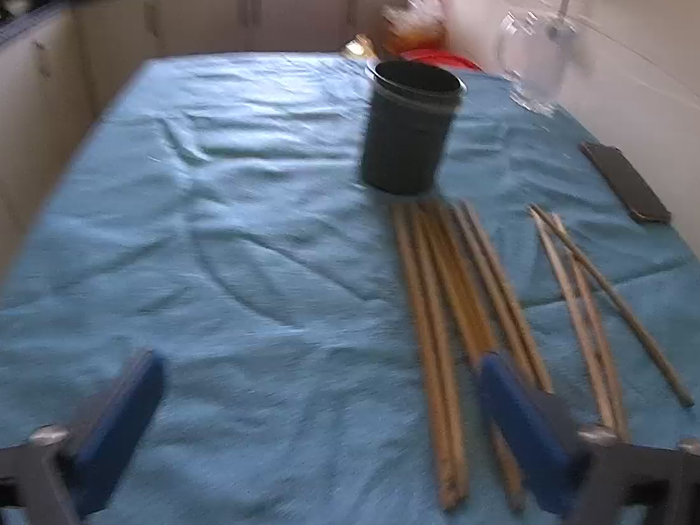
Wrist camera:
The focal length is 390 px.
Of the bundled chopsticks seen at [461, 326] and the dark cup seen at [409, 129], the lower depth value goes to the bundled chopsticks.
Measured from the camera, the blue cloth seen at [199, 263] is 26.8 centimetres away.
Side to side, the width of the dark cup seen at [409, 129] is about 6.8 centimetres.
